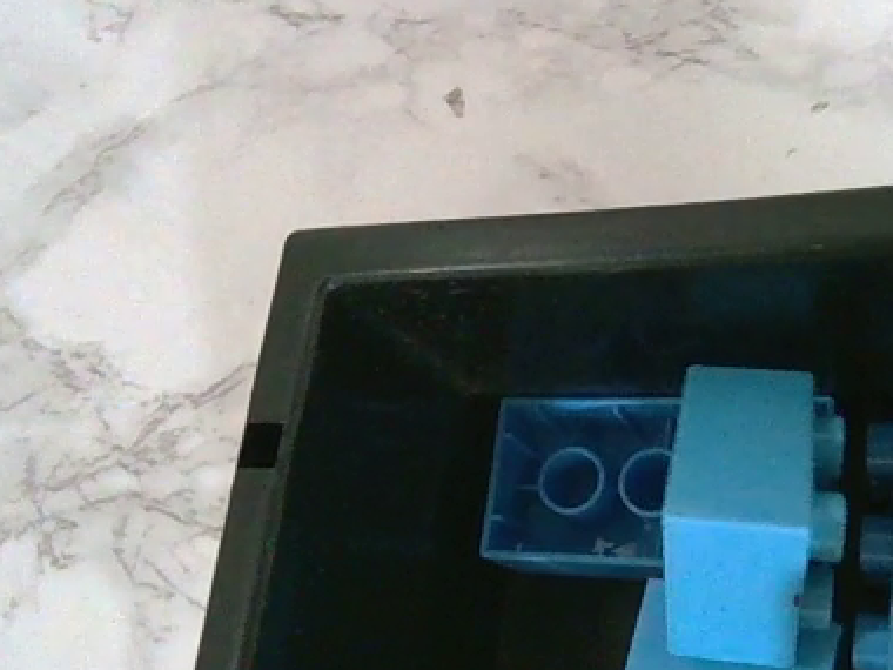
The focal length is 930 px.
<question>Moving at the same steady speed straight from the camera, which could the gripper reach first, the square blue lego at (746, 520) or the blue brick at (579, 461)?</question>
<answer>the square blue lego</answer>
<question>Suppose the camera faces due south. Is the blue brick at (579, 461) on the east or west side of the square blue lego at (746, 520)?</question>
<answer>east</answer>
<question>Would the square blue lego at (746, 520) need a longer hook than the blue brick at (579, 461) to pull it in to the camera?</question>
<answer>no</answer>
<question>To approach the blue brick at (579, 461) from the side away from the square blue lego at (746, 520), do I come in from the right or left, in the camera view?</question>
<answer>left</answer>
